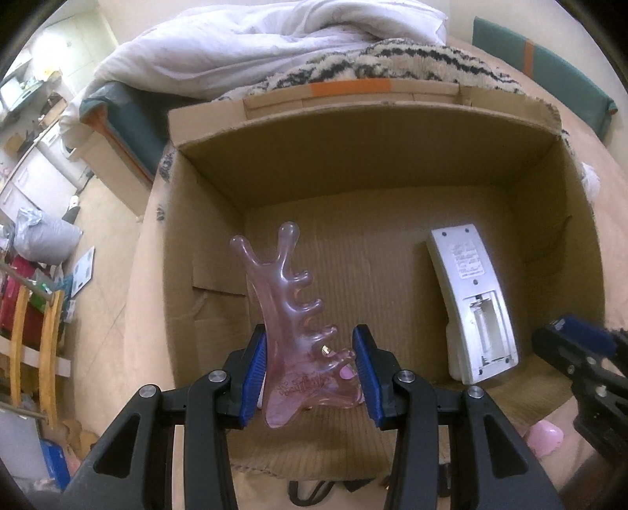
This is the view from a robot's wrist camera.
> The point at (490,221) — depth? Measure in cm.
18.3 cm
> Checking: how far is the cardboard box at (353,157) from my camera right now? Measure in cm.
15.2 cm
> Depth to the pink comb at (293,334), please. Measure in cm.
10.9 cm
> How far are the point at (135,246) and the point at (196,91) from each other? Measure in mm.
903 mm
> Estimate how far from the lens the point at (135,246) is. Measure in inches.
36.7 in
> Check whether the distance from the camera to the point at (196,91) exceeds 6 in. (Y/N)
Y
